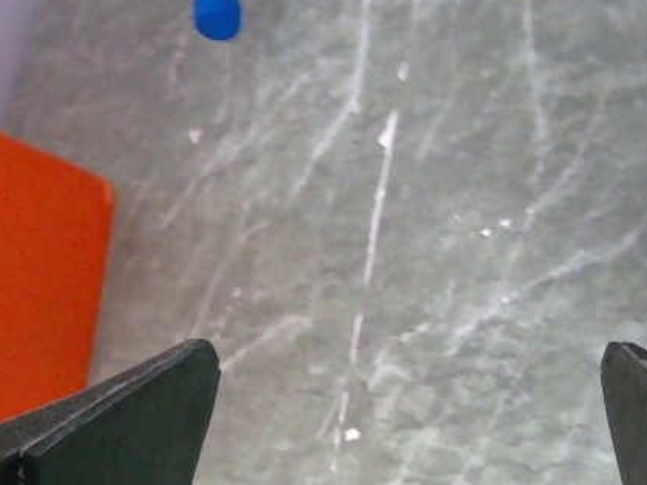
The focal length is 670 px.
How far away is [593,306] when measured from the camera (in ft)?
0.886

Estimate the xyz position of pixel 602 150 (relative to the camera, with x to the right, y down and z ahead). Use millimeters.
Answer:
(125, -42, 287)

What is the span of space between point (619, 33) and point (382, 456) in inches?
9.07

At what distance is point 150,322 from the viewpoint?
47.7 centimetres

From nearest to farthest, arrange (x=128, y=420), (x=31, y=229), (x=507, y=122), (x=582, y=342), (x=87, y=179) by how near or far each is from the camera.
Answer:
(x=128, y=420), (x=582, y=342), (x=507, y=122), (x=31, y=229), (x=87, y=179)

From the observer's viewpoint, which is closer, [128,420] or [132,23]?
[128,420]

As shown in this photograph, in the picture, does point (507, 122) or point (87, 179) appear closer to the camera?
point (507, 122)

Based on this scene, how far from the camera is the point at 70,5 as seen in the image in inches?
27.81

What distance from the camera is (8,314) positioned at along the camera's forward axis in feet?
1.567

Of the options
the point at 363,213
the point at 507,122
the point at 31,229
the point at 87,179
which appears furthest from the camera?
the point at 87,179

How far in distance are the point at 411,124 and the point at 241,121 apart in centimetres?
14.5

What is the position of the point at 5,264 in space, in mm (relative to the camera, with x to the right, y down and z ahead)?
(-206, 16, 479)

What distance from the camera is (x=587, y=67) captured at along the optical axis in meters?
0.303

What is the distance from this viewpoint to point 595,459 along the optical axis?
0.827 feet

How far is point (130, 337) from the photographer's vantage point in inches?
19.22

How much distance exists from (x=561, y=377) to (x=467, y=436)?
52mm

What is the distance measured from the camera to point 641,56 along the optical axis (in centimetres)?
28.6

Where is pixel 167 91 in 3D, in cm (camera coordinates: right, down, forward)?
(-11.5, -11.4, 54.3)

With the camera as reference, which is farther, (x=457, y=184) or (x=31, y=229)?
(x=31, y=229)

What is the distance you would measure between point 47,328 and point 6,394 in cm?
5.0

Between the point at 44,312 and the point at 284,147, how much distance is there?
20.8cm

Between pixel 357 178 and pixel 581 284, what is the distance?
5.94 inches

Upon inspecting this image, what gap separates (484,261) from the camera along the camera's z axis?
313mm
